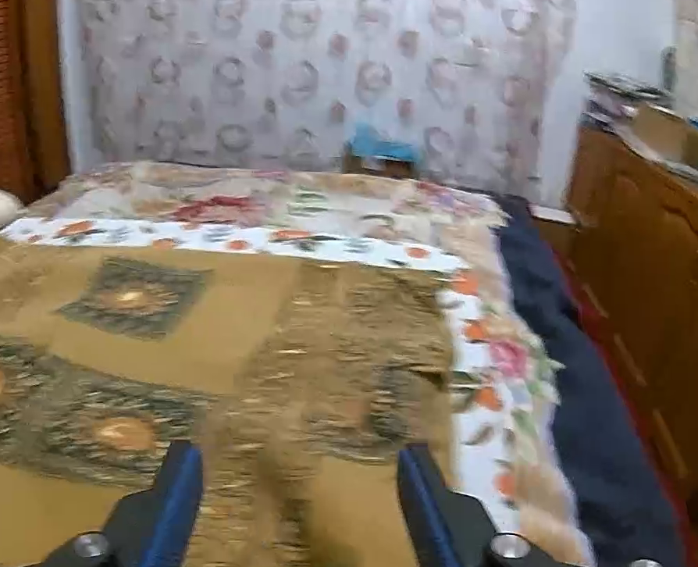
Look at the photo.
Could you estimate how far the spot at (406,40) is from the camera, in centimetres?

About 185.6 cm

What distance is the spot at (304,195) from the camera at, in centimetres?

About 132.1 cm

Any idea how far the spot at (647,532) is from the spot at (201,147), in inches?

About 85.9 in

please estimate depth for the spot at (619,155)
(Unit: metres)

About 1.600 m

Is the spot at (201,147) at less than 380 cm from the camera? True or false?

True

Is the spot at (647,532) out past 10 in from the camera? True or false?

True

